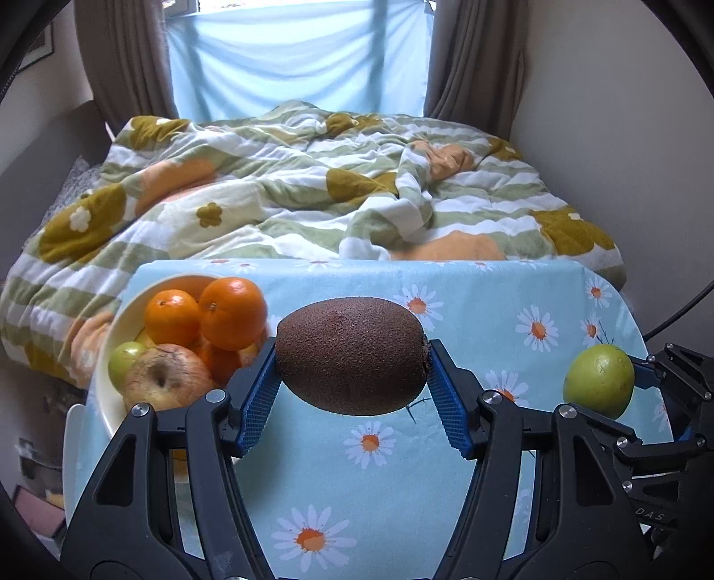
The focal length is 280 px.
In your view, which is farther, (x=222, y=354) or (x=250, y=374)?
(x=222, y=354)

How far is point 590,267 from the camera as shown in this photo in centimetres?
44.8

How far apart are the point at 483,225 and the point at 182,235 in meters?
0.713

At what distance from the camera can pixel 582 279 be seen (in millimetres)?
302

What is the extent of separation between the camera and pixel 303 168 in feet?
2.238

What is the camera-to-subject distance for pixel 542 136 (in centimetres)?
88.5

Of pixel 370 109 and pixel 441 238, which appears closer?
pixel 441 238

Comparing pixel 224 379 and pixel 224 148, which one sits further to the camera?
pixel 224 148

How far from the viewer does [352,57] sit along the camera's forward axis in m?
1.042

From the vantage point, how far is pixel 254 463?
0.565 ft

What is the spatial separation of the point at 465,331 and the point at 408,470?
144 millimetres

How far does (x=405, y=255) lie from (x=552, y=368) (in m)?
0.349

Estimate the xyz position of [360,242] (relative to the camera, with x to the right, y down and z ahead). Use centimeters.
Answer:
(0.9, -5.3, 47.2)

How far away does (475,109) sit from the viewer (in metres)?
1.127

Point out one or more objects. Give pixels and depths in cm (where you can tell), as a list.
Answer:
- brown kiwi [350,354]: 9.3 cm
- counter [482,290]: 28.8 cm
- small green fruit [123,363]
- blotchy reddish apple [165,376]: 14.4 cm

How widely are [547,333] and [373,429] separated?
8.57 inches

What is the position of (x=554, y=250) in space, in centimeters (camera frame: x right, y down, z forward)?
(45.0, -5.2, 50.5)

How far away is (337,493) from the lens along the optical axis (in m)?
0.162
